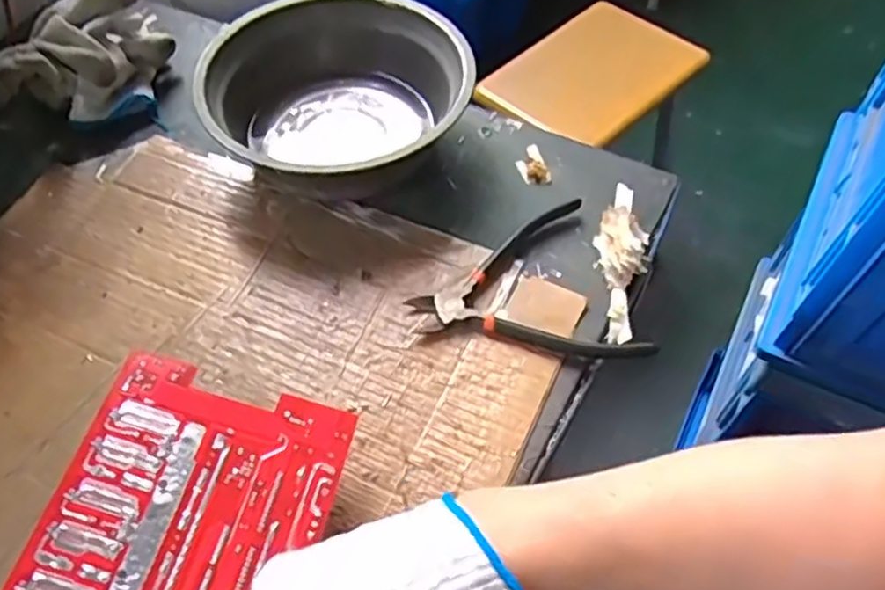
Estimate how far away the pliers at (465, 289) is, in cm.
44.9
